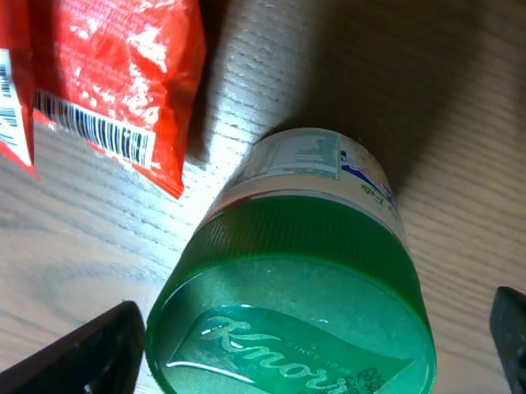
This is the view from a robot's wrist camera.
Which way could the green-lidded jar slide in the image and risk hitting the barcode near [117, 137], left or right?
A) right
B) left
B)

For the barcode to switch to the other side of the gripper, must it move right or left in the camera's view?
A) left
B) right
B)

With pixel rows counted downward from the top edge, which has the larger row number, the green-lidded jar or the barcode?
A) the green-lidded jar
B) the barcode
A)

